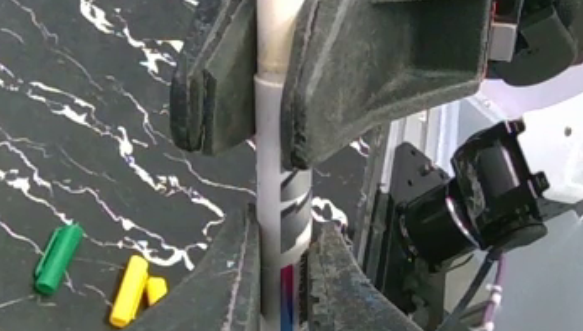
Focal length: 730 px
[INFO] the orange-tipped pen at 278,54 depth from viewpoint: 11.4 cm
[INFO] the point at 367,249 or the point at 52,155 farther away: The point at 367,249
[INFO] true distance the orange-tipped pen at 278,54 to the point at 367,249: 48.9 cm
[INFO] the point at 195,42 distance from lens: 11.5 cm
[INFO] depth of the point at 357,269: 11.1 cm
